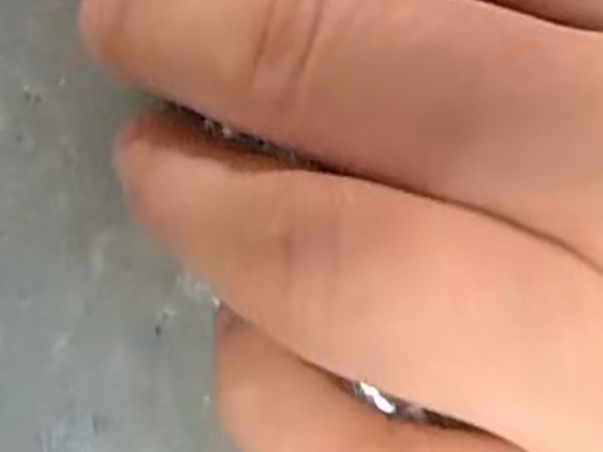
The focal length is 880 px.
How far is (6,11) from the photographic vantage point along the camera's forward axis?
15.1cm

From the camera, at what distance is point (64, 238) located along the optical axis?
0.477 ft

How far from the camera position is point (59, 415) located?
0.139 metres

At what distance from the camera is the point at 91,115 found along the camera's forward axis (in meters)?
0.150

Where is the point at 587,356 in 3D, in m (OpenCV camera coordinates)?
(0.023, 0.011, 0.079)

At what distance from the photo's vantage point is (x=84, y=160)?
148mm

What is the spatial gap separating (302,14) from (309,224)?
2.0cm

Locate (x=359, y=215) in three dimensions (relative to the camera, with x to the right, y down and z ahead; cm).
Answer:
(0.5, -0.1, 8.1)

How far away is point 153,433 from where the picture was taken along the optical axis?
140mm

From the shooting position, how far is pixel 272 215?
82 millimetres

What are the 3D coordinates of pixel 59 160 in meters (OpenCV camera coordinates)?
(-0.042, -0.011, 0.148)

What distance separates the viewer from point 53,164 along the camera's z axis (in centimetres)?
14.7

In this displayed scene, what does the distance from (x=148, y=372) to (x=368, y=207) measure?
0.072 metres

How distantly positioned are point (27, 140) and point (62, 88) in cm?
1.1

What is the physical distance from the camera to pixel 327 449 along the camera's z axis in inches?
3.48
